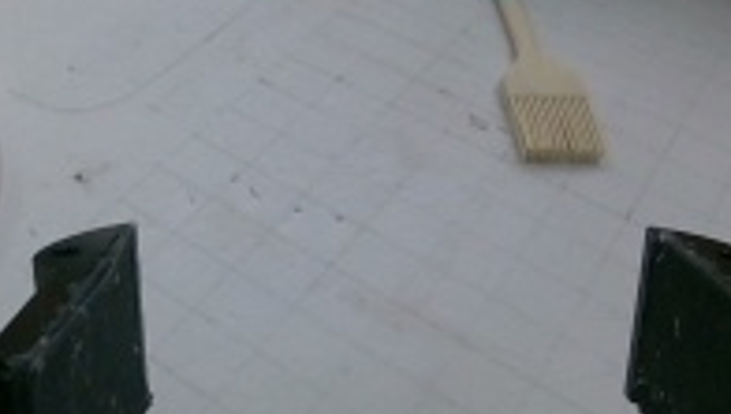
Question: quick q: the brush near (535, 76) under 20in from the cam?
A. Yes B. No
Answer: A

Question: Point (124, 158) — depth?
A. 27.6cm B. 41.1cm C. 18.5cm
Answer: A

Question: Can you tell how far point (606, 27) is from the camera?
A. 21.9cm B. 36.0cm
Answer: B

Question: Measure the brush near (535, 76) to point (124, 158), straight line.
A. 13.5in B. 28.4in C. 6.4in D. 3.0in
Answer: C

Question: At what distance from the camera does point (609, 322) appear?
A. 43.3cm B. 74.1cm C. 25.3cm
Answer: C

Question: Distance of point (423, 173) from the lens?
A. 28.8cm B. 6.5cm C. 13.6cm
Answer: A

